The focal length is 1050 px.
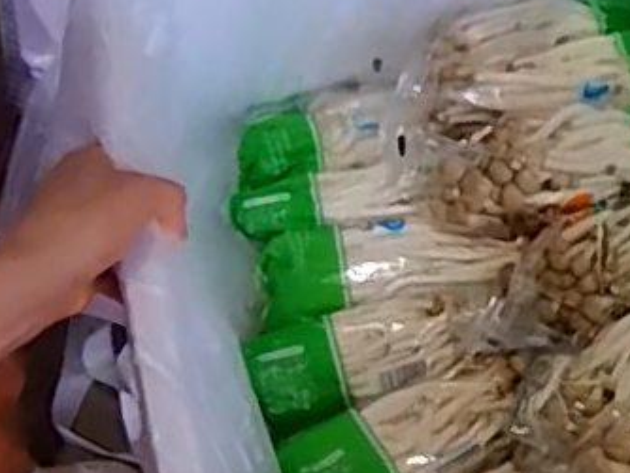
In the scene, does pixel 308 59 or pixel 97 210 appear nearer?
pixel 97 210

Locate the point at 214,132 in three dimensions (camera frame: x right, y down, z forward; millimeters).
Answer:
(-69, -71, 723)

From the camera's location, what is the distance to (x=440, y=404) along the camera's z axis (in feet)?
2.12

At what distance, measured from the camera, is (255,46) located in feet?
2.24

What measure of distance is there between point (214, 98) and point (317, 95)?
113 millimetres

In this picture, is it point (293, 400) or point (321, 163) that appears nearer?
point (293, 400)

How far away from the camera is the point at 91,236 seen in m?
0.49

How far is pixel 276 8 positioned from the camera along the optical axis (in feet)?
2.19

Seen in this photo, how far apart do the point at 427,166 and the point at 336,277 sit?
95 millimetres

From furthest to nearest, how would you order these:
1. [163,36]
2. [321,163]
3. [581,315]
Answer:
[321,163] → [581,315] → [163,36]

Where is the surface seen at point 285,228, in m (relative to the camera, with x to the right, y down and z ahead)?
(-0.020, -0.005, 0.711)

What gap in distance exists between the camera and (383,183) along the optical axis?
28.02 inches

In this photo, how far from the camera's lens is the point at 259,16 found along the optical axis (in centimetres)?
66.7

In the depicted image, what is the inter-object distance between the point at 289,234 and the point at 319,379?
106 millimetres

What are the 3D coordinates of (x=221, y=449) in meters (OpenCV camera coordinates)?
(-0.045, 0.103, 0.503)

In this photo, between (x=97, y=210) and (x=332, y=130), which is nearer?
(x=97, y=210)

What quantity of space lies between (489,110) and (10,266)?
0.35m

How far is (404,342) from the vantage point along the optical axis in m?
0.67

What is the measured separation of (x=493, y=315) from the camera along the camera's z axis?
0.66 metres

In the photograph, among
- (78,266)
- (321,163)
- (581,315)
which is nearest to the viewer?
(78,266)

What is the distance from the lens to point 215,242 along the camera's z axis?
28.19 inches

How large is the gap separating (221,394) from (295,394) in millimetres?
142

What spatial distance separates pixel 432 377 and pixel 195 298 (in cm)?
19.7
